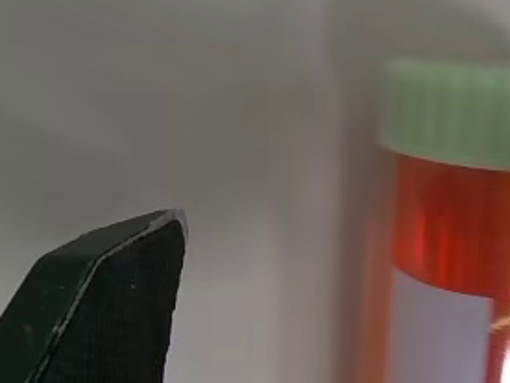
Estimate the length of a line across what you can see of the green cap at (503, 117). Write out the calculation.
Real span ≈ 1.4 cm
Endpoints: (500, 169), (508, 64)
Apparent span = √((508 - 500)² + (169 - 64)²) = 105 px
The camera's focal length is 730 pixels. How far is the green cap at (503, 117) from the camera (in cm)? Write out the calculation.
Distance = focal length · real span / apparent span = 730 · 1.4 / 105 = 9.7 cm
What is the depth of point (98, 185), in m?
0.11
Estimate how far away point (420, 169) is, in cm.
10.5
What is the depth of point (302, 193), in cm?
11.4
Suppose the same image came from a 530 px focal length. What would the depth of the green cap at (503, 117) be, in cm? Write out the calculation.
Distance = focal length · real span / apparent span = 530 · 1.4 / 105 = 7.1 cm
